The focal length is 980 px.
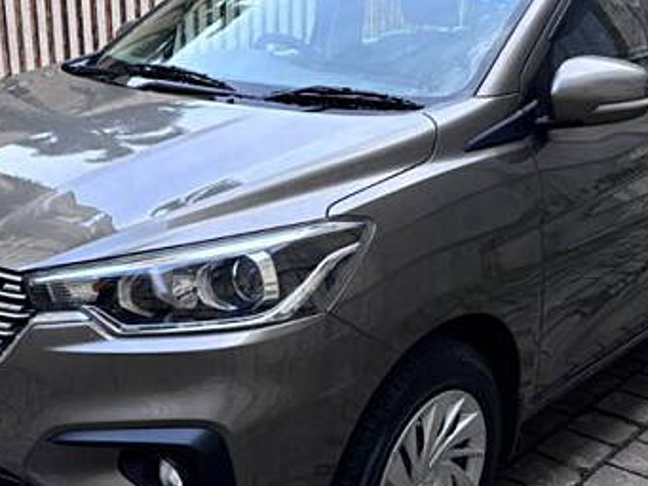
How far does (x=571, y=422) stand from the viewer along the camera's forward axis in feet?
11.9

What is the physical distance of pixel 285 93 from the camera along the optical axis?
2.75 m

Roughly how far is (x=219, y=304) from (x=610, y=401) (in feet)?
7.43

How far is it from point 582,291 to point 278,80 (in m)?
1.11

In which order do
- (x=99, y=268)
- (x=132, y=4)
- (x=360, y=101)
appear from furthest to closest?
1. (x=132, y=4)
2. (x=360, y=101)
3. (x=99, y=268)

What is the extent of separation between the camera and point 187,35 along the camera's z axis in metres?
3.34

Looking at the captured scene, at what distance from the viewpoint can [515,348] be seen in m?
2.70

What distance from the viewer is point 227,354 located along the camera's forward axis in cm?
199

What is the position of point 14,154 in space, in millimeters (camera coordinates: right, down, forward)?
(-784, -224, 2487)

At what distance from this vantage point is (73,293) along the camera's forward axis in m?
2.04

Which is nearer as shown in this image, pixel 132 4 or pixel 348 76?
pixel 348 76

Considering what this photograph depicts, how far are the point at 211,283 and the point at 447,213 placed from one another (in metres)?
0.66

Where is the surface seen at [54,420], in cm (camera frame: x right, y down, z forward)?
(-56, 37, 205)

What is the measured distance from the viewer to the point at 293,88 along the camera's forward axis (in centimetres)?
279

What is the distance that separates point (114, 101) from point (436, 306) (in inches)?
45.3

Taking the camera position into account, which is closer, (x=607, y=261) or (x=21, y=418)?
(x=21, y=418)

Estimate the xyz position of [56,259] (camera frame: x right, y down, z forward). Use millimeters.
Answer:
(-561, 34, 2055)

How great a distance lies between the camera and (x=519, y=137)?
8.66 ft

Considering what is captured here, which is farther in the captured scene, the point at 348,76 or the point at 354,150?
the point at 348,76

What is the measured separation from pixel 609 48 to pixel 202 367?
177 cm

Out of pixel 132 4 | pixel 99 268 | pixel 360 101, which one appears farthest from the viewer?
pixel 132 4

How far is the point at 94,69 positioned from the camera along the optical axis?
129 inches

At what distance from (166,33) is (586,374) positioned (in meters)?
1.85
